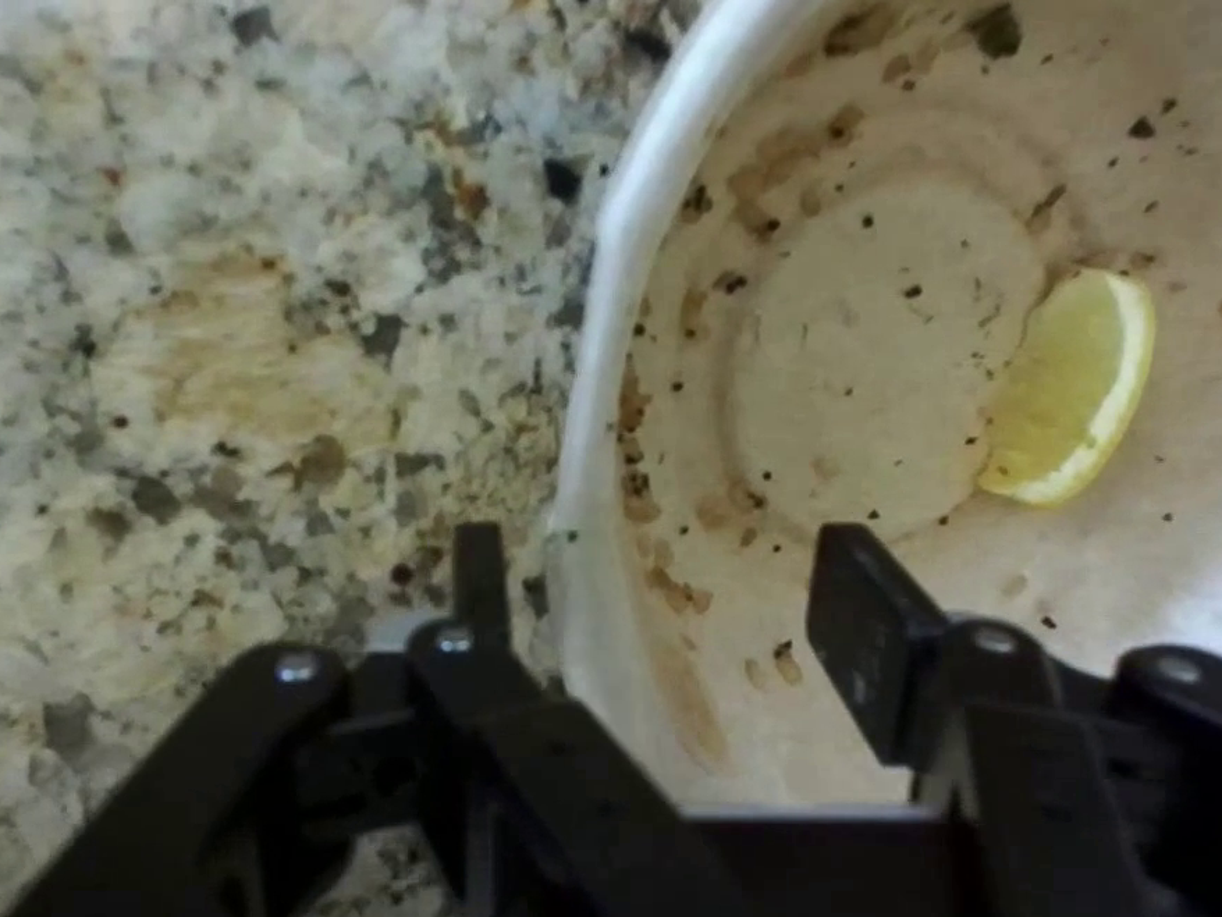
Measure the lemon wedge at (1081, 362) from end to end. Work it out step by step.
Physical size ~ 5.3 cm
Edge pixels: (1021, 504), (1120, 274)
Apparent size = sqrt((1120 - 1021)**2 + (504 - 274)**2) = 250 px
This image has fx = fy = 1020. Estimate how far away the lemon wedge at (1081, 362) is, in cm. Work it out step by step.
Distance from the camera = focal length * physical size / apparent size = 1020 * 5.3 / 250 = 21.6 cm
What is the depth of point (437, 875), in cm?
23.7
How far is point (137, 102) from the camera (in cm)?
16.7
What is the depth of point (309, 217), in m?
0.182
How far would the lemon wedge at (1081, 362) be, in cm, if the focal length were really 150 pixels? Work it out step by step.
Distance from the camera = focal length * physical size / apparent size = 150 * 5.3 / 250 = 3.2 cm
